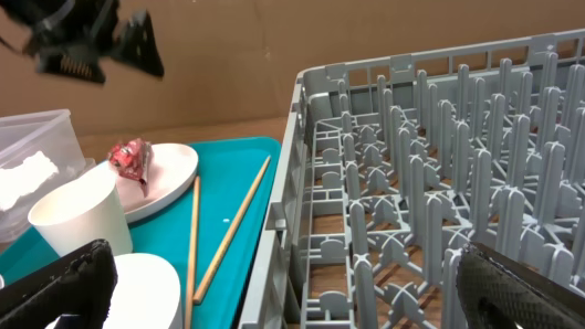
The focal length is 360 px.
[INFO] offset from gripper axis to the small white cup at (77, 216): 18.2 centimetres to the left and 12.9 centimetres down
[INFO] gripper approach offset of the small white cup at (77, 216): 17.9 centimetres
